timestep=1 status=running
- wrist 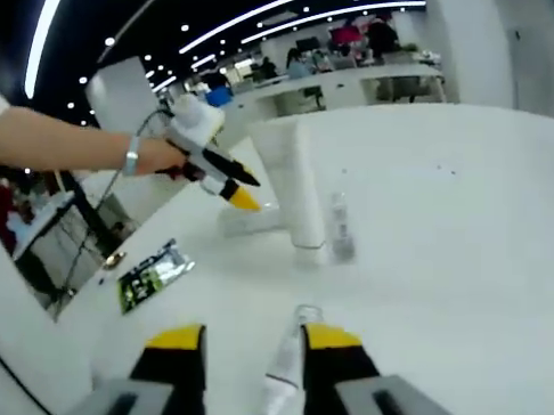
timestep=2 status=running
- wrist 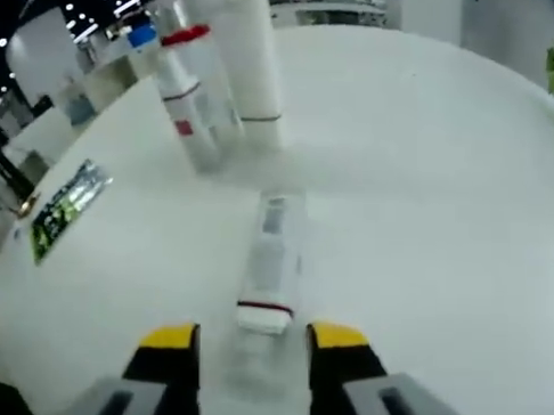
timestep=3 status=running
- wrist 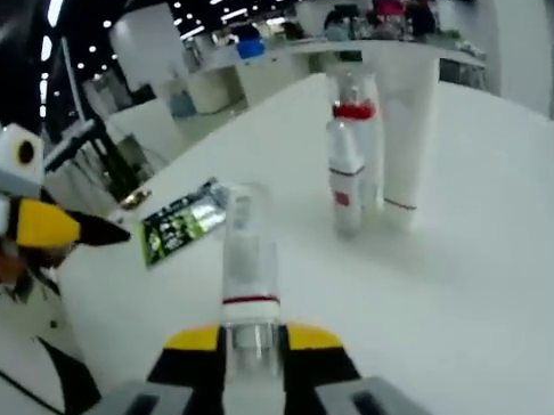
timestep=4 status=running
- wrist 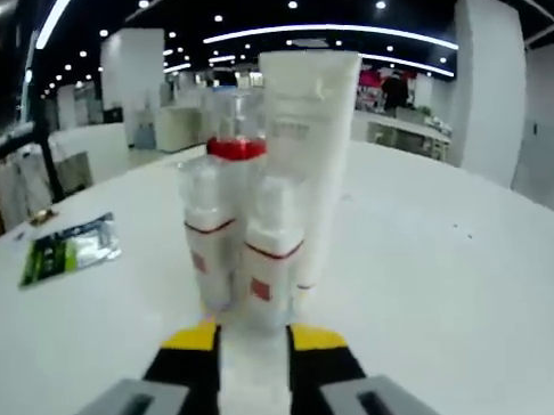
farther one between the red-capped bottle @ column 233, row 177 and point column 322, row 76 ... The red-capped bottle @ column 233, row 177
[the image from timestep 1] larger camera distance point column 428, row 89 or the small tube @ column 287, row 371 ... Point column 428, row 89
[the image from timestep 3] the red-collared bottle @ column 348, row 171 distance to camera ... 0.20 metres
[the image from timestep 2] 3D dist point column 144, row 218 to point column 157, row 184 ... 0.04 metres
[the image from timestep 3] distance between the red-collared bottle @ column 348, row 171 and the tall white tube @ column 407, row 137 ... 0.06 metres
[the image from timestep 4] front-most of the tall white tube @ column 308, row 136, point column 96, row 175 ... The tall white tube @ column 308, row 136
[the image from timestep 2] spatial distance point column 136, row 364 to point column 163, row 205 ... 0.16 metres
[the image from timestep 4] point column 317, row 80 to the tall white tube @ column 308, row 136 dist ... 0.03 metres
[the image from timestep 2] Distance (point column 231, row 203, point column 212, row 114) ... 0.08 metres
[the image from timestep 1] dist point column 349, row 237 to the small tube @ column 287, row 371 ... 0.17 metres
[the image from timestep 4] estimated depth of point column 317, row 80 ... 0.11 metres
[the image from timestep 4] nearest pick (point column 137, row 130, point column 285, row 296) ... Point column 285, row 296
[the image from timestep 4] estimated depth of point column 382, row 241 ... 0.28 metres
